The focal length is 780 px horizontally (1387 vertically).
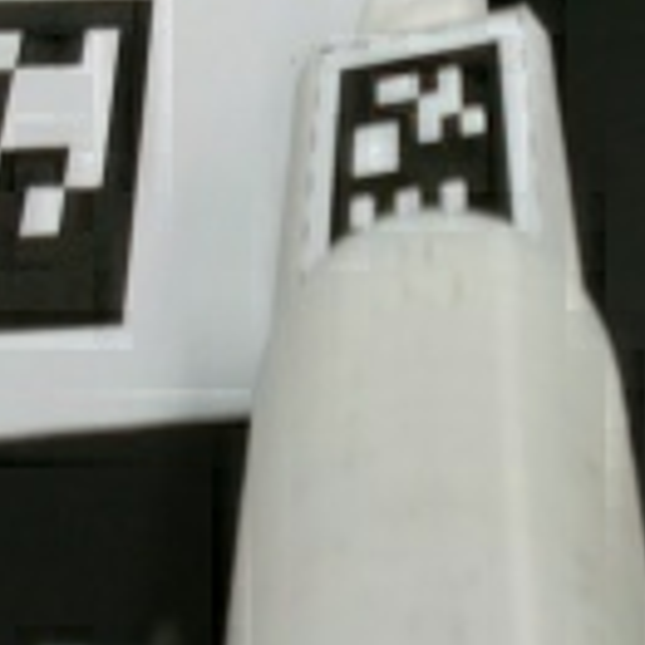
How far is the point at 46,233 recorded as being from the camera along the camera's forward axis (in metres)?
0.127

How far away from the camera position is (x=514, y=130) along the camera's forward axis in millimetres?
80

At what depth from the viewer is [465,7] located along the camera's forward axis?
0.108 meters

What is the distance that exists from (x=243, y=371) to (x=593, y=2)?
0.084 m

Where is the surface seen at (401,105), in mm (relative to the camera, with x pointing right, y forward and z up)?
(9, 87, 14)

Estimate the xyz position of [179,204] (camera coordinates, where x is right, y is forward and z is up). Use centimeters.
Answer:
(-2.3, 13.0, 1.1)

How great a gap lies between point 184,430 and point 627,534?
0.067 metres

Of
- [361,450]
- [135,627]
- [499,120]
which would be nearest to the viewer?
[361,450]

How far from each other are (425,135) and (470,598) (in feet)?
0.121

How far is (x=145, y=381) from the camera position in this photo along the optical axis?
0.116 meters

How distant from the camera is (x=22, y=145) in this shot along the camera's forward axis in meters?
0.135

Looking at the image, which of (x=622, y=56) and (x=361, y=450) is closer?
(x=361, y=450)

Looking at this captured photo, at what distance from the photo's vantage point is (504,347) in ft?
0.212

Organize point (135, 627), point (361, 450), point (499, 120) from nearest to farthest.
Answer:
point (361, 450)
point (499, 120)
point (135, 627)

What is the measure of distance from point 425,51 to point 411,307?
30 mm

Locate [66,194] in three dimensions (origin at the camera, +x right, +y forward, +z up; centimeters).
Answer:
(-4.2, 13.1, 1.2)

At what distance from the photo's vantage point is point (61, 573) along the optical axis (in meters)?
0.105

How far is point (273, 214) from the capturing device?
12.9 centimetres

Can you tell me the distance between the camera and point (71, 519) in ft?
0.355

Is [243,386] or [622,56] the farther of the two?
[622,56]

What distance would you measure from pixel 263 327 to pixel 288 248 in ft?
0.125

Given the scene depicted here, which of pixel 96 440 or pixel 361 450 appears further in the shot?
pixel 96 440
